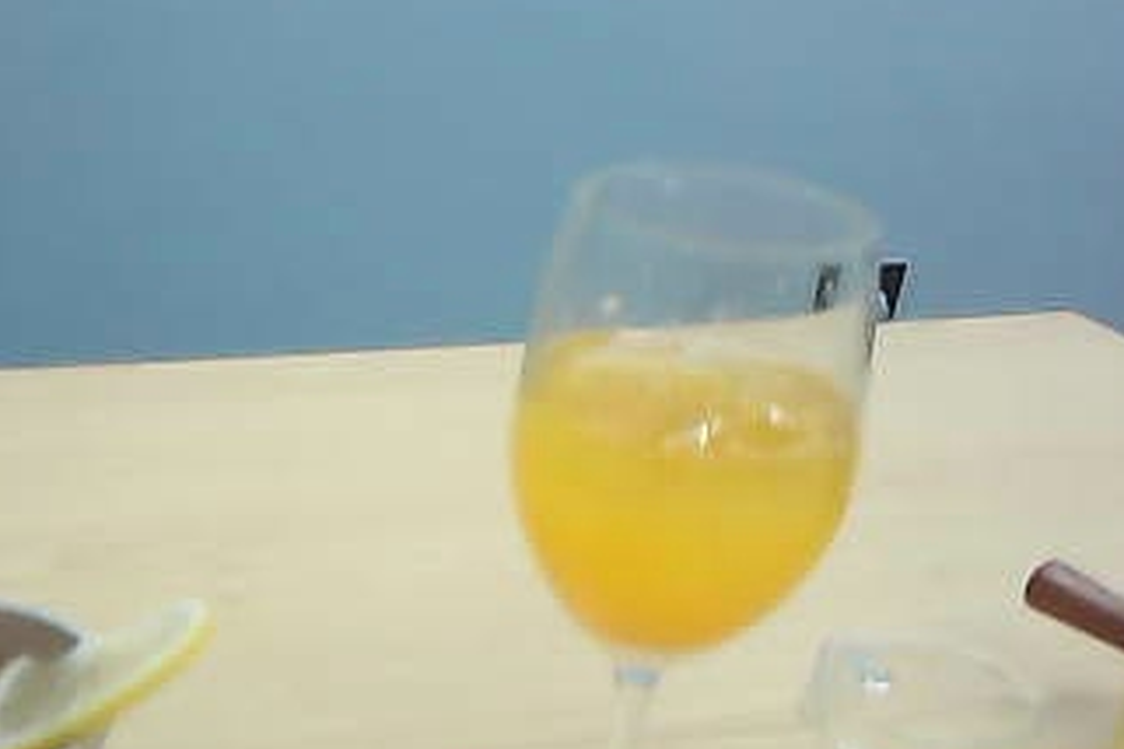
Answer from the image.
Q: Would the orange juice at (677,460) make it through a 1in-wide passage?
A: No
Q: Which of the orange juice at (677,460) and the brown handle stub at (1066,593) is the camera farther from?
A: brown handle stub
